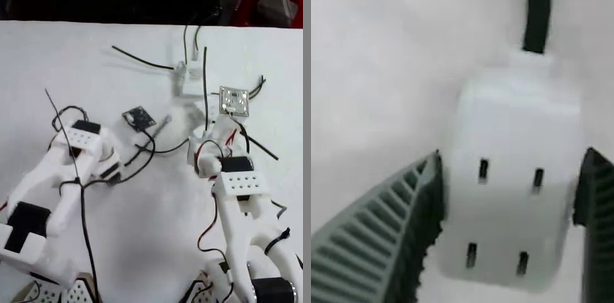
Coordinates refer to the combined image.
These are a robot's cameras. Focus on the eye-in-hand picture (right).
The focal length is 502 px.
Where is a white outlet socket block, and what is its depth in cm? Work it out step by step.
Position in the image: (516, 124)
Edges: (490, 283), (529, 52)
Apparent size = √((529 − 490)² + (283 − 52)²) = 234 px
Physical size ≈ 5.3 cm
Depth = focal length × physical size / apparent size = 502 × 5.3 / 234 = 11.4 cm
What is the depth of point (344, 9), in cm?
12.3
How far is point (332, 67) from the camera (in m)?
0.13
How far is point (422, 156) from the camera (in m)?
0.14
